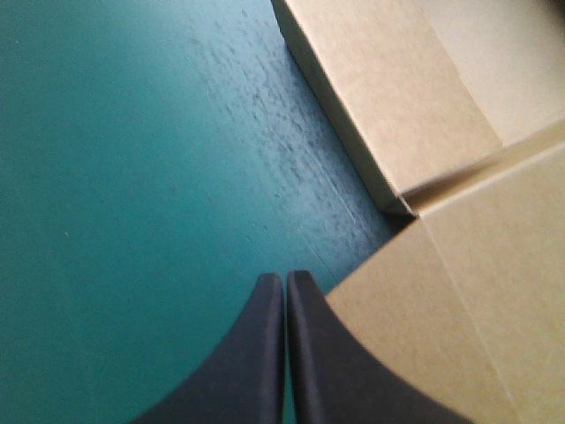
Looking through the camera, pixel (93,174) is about 39.3 cm away.
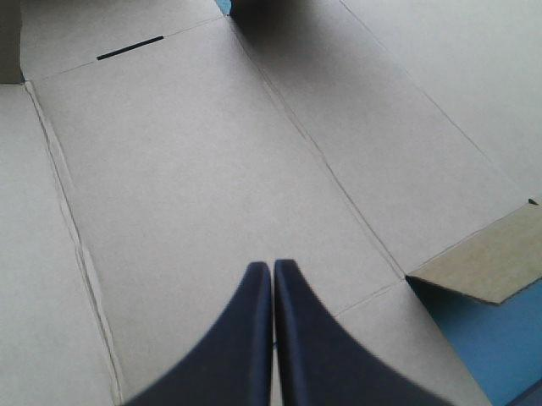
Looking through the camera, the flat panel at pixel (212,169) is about 30.8 cm away.
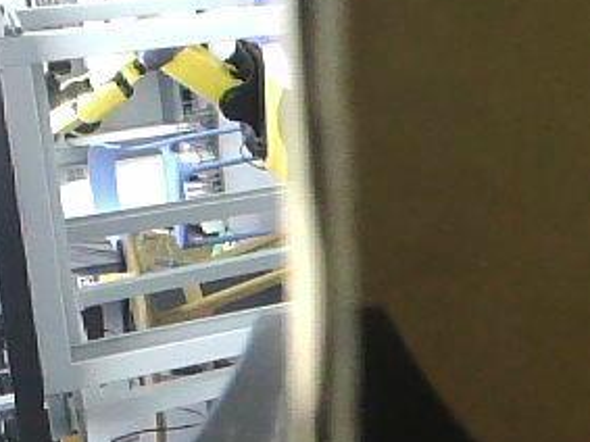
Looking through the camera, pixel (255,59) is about 357.7 cm away.
